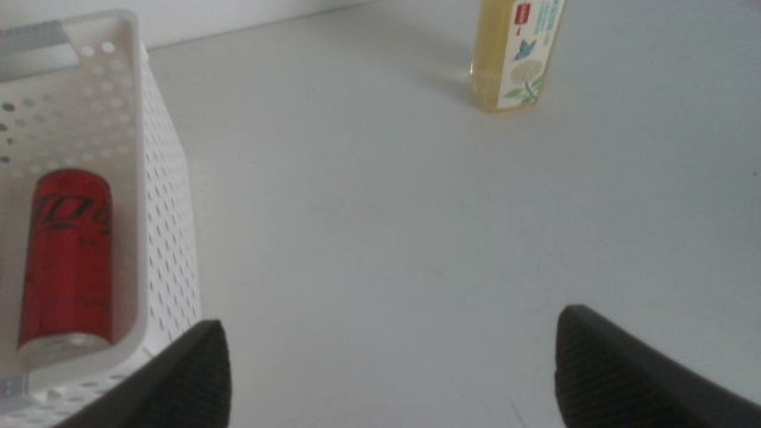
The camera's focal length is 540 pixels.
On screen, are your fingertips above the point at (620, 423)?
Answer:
yes
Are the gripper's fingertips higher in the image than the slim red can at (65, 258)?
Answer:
no
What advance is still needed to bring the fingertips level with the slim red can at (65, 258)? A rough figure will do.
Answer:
roughly 22 cm
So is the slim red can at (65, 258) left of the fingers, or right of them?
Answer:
left
